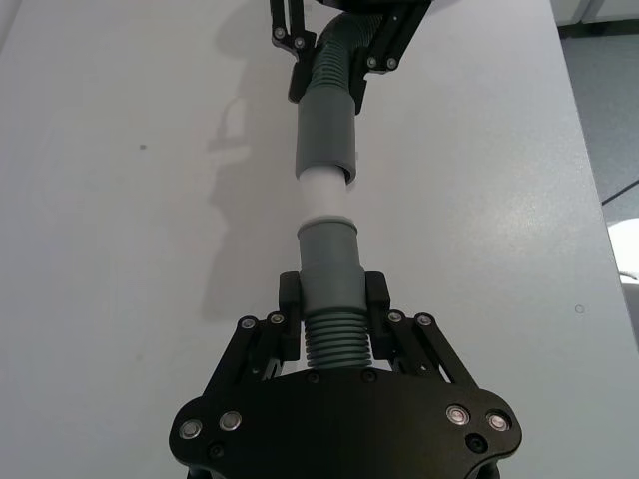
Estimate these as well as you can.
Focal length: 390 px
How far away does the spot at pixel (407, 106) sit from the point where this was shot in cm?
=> 30.1
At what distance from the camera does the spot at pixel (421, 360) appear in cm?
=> 12.8
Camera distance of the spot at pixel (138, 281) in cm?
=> 25.4
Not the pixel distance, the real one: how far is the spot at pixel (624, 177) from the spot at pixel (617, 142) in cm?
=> 12.3
